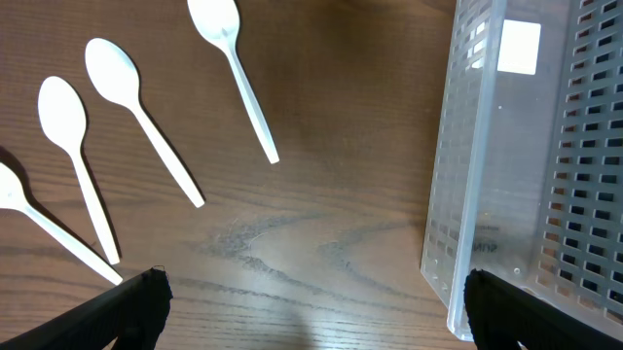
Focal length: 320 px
If we moved the white label located at 520,32 instead of the camera, which way sideways would it need to go to be horizontally centred in the photo? left
Can you say whether the white spoon located at 61,111 must move left to come in line with the gripper, which is not moving? no
